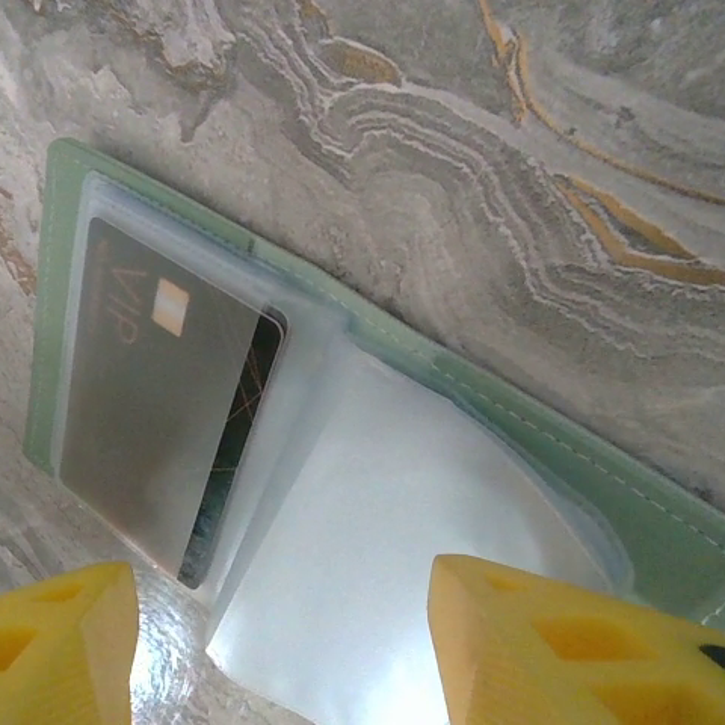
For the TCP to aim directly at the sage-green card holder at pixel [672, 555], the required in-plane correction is 6.3 centimeters to the right and 0.4 centimeters up.
